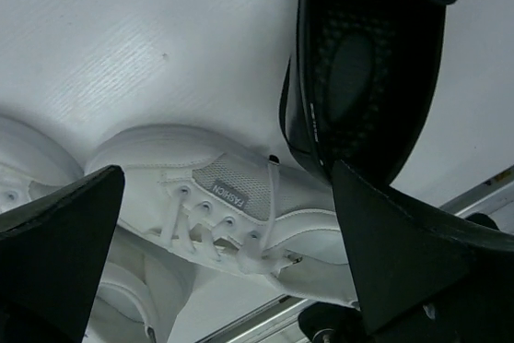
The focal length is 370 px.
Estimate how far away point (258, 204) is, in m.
0.25
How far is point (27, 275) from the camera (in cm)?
8.3
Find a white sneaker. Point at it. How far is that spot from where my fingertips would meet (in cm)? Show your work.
Where the fingertips would meet: at (226, 172), depth: about 14.9 cm
White sneaker: at (204, 198), depth: about 25.5 cm
Forward = object depth - fingertip depth = 25.5 - 14.9 = 10.6 cm
Right of the fingertips: about -2.0 cm
Down from the fingertips: about 3.2 cm
Straight-line distance = sqrt(forward^2 + right^2 + down^2) = sqrt(10.6^2 + (-2.0)^2 + 3.2^2) = 11.3 cm
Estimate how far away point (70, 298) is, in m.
0.10
